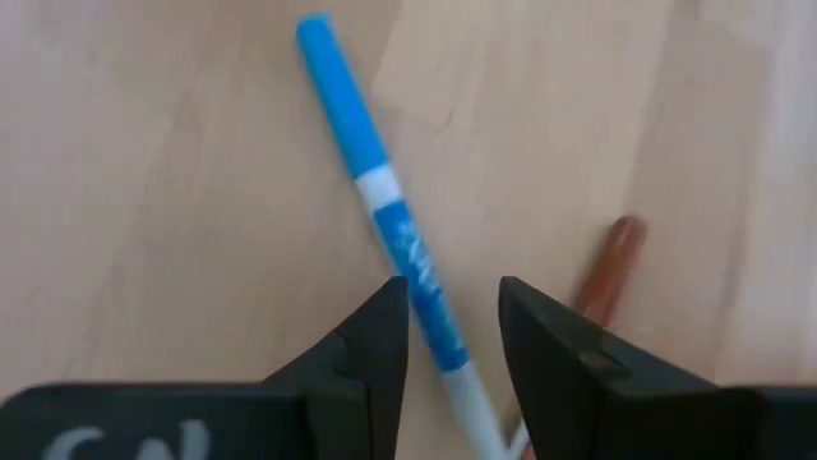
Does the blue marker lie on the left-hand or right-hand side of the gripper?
I'd say left.
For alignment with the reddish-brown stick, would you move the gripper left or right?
right
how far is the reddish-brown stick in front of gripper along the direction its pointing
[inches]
Roughly 1.0 in.
